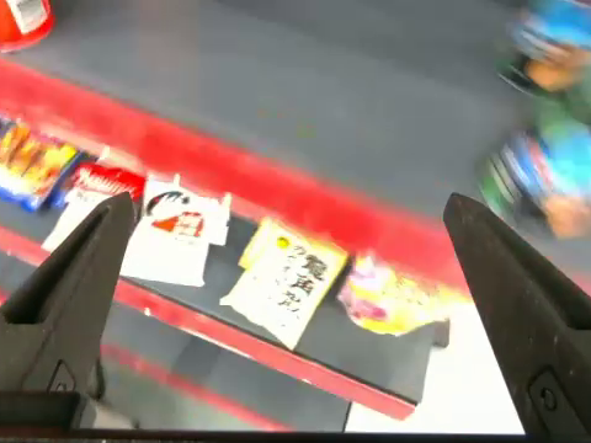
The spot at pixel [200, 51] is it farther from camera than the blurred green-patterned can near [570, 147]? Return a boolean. true
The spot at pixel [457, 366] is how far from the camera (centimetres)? 124.5
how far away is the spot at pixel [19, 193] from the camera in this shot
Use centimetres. 63.4
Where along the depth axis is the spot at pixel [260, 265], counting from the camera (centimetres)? 65.0
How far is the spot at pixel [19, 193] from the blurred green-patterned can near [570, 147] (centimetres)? 72.6
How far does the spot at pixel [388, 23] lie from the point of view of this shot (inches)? 14.7
